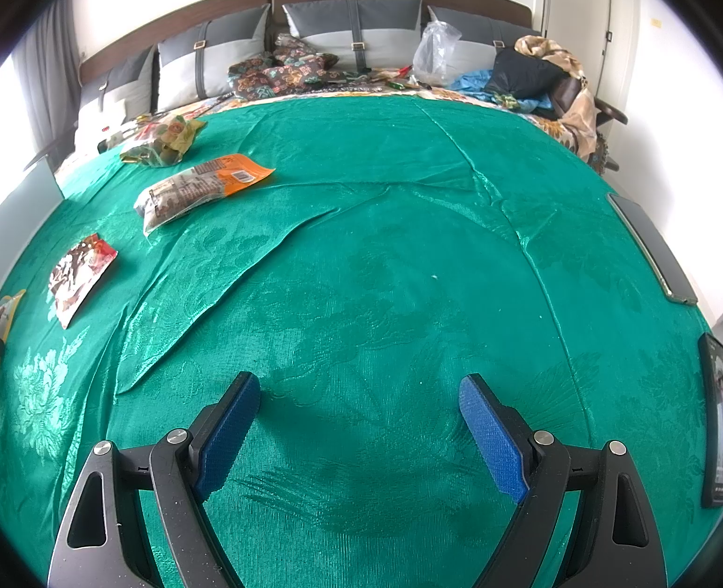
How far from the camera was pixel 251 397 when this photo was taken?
0.344ft

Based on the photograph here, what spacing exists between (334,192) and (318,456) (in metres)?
0.185

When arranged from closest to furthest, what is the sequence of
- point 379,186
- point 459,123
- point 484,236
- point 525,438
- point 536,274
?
1. point 525,438
2. point 536,274
3. point 484,236
4. point 379,186
5. point 459,123

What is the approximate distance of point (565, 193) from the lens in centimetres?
24.3

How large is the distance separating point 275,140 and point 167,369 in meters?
0.285

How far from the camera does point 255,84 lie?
759 millimetres

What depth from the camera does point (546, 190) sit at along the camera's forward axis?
241mm

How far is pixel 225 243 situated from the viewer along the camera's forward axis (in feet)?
0.596

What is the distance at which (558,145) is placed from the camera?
36.1cm

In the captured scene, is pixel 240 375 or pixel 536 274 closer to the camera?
pixel 240 375

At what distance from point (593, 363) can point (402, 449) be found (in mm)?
120

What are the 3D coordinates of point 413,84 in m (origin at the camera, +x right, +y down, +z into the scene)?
(0.196, -0.766, 0.850)

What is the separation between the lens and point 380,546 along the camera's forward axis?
7.8 centimetres

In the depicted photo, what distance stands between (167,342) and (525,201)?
291 mm

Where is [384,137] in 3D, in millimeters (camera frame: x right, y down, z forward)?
(27, -179, 298)

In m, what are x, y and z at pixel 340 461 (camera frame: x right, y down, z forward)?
(-0.008, 0.066, 0.101)

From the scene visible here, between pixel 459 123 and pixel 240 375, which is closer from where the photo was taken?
pixel 240 375

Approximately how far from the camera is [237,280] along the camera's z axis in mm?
160

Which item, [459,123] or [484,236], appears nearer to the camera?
[484,236]

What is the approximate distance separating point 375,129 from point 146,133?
0.306m

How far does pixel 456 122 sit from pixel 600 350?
0.367 meters

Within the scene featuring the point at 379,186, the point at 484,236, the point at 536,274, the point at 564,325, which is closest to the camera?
the point at 564,325

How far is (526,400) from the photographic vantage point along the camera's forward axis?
11.4cm
